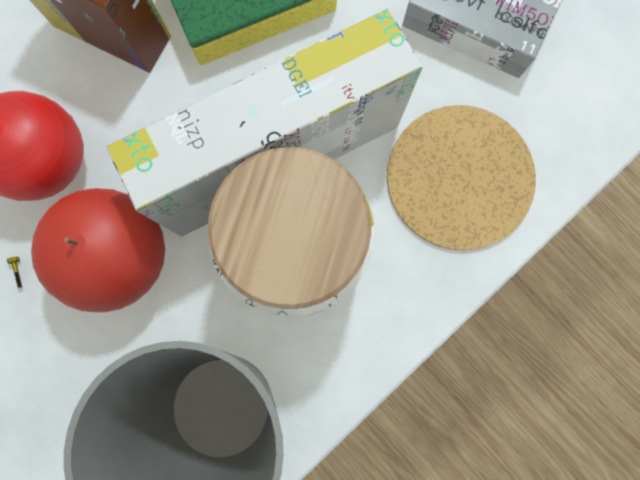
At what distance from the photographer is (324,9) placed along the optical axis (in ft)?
1.155

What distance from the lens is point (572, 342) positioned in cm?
99.0

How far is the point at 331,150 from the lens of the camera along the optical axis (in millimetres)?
323

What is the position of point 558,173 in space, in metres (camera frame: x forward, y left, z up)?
(0.346, -0.154, 0.043)

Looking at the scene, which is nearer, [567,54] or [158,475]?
[158,475]

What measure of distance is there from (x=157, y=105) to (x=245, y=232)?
0.507ft

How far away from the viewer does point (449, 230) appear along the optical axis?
13.27 inches

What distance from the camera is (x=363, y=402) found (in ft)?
1.071

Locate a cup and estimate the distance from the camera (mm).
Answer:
[175, 419], 321 mm

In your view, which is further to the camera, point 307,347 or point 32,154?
point 307,347

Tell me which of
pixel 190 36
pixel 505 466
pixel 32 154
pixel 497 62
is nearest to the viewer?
pixel 32 154

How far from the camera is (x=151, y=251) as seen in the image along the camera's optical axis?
0.293 meters

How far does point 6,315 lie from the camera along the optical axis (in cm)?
33.3

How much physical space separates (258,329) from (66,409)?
0.410ft

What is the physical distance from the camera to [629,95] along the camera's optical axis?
0.354 metres

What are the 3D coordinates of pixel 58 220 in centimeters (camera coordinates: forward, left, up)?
(27.8, 13.5, 1.0)

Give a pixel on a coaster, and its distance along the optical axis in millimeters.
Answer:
(461,177), 342 millimeters

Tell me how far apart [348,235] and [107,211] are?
0.130 m

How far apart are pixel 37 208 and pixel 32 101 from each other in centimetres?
7.4
